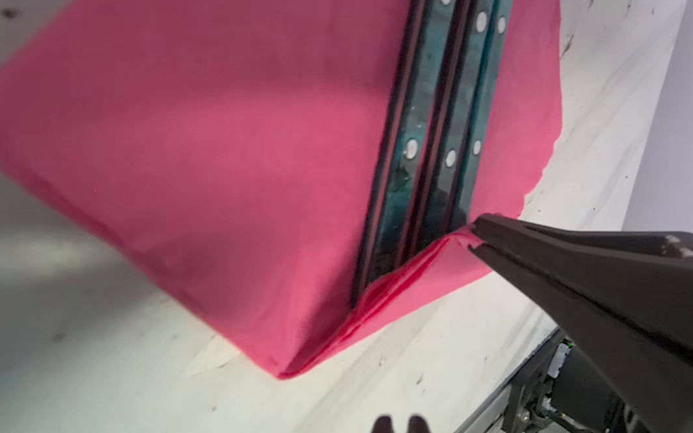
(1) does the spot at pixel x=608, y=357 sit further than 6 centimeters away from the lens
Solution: yes
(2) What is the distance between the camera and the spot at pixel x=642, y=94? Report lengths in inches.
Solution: about 17.5 inches
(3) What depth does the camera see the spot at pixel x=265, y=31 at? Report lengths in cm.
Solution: about 9.7 centimeters
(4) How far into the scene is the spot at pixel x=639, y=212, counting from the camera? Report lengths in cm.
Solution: about 62.0 centimeters
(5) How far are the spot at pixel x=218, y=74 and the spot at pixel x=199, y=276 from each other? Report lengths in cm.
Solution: about 4.3 centimeters
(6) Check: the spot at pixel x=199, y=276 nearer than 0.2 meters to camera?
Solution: yes
